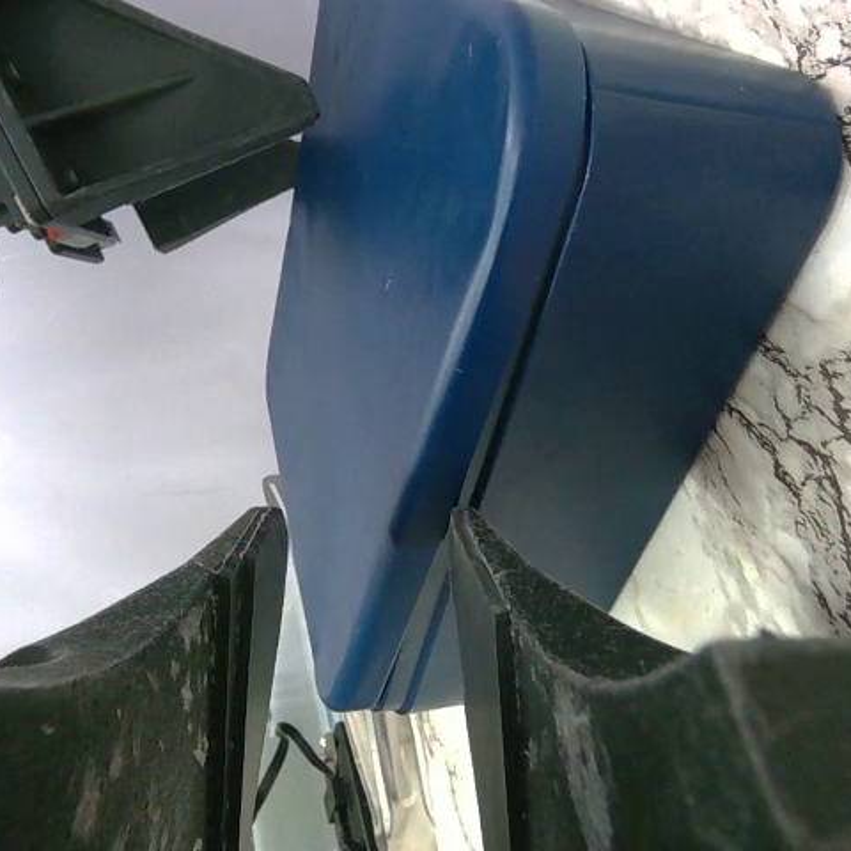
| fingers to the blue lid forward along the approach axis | 45 mm |
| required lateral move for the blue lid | right |
